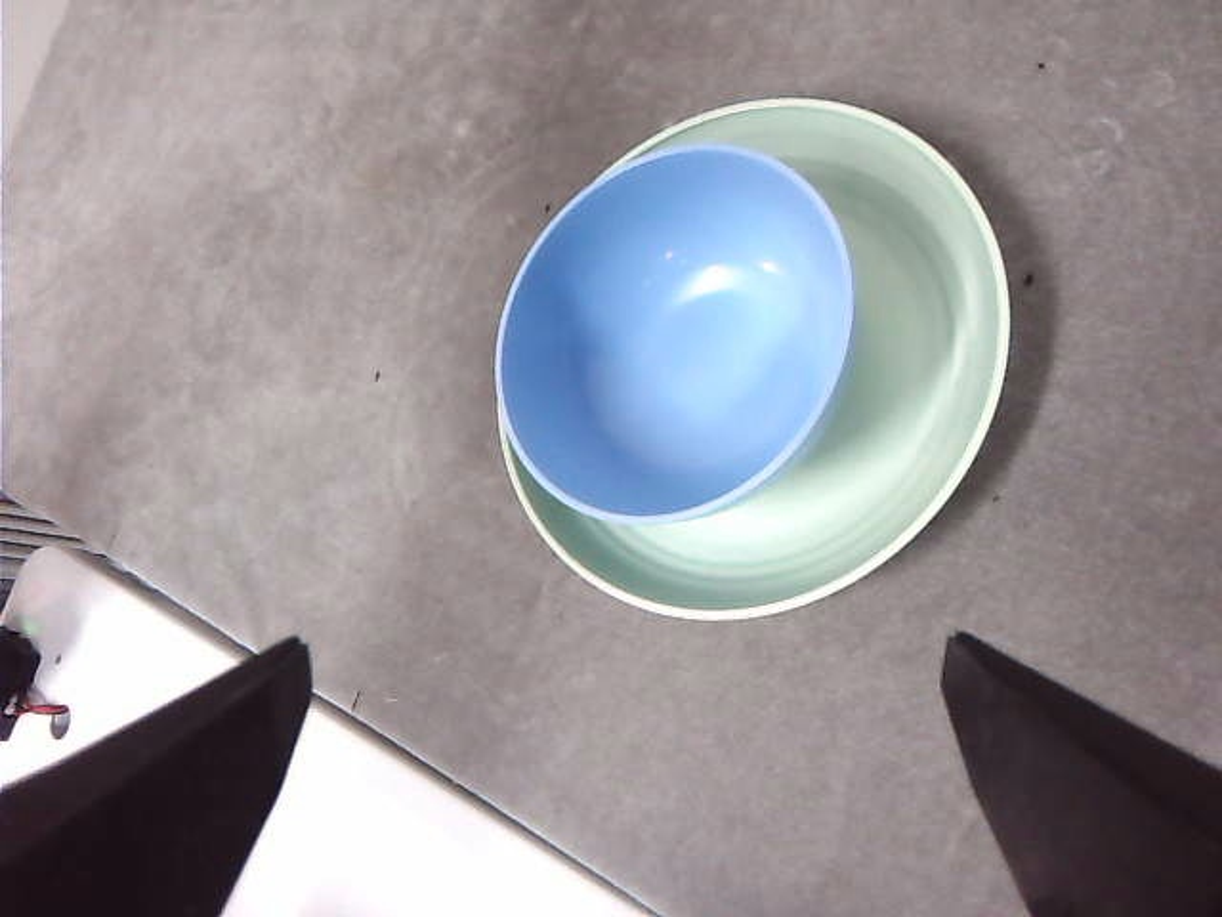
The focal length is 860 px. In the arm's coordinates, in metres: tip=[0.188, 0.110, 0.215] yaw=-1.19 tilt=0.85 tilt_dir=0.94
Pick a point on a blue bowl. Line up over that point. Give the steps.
Blue bowl: at (676, 323)
Where the gripper would land: (931, 711)
Gap right in the image ≈ -0.082 m
Gap up in the image ≈ 0.153 m
Image right, in the arm's axes = (cos(yaw), sin(yaw)) = (cos(-1.19), sin(-1.19)) = (0.372, -0.928)
Image up, in the arm's axes = (-sin(yaw), cos(yaw)) = (0.928, 0.372)
Move = gap right · image right + gap up · image up = -0.082 · (0.372, -0.928) + 0.153 · (0.928, 0.372) = (0.111, 0.133) m
Target = tip + move = (0.188, 0.110) + (0.111, 0.133) = (0.299, 0.243) m
Distance to move = √(0.111² + 0.133²) = 0.173 m
Lined up before the move (within 0.02 m)? 0.173 ≥ 0.02, so no
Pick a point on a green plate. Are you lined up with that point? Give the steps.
Green plate: at (919, 390)
Where the gripper would land: (931, 711)
Gap right in the image ≈ 0.009 m
Gap up in the image ≈ 0.108 m
Image right, in the arm's axes = (cos(yaw), sin(yaw)) = (cos(-1.19), sin(-1.19)) = (0.372, -0.928)
Image up, in the arm's axes = (-sin(yaw), cos(yaw)) = (0.928, 0.372)
Move = gap right · image right + gap up · image up = 0.009 · (0.372, -0.928) + 0.108 · (0.928, 0.372) = (0.104, 0.032) m
Target = tip + move = (0.188, 0.110) + (0.104, 0.032) = (0.292, 0.142) m
Distance to move = √(0.104² + 0.032²) = 0.109 m
Lined up (within 0.02 m)? 0.109 ≥ 0.02, so no
